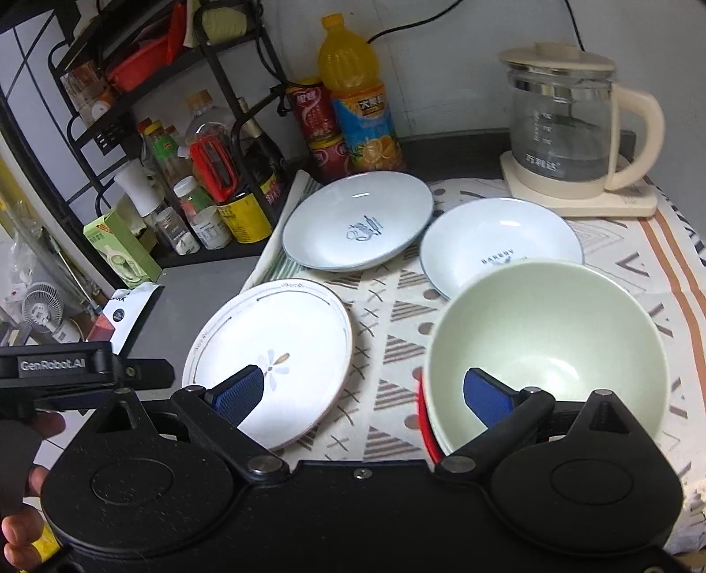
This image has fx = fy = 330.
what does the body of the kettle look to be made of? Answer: It looks like clear glass.
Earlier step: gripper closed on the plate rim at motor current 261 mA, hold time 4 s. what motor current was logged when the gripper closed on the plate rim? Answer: 261 mA
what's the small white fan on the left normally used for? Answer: blowing air to cool things
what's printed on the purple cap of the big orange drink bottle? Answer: the cap isn't purple, it's orange-yellow
In terms of distance from the camera, does point (x=471, y=130) exceed the black metal shelf rack at (x=217, y=68)? Answer: Yes
What depth would a depth sensor at the camera report for the pale wall at (x=463, y=66), in m? Round it. Answer: 0.41
Depth to the patterned cloth at (x=640, y=273), please. (Unit: m) Round it. Answer: 0.28
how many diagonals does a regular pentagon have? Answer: A regular pentagon has five diagonals.
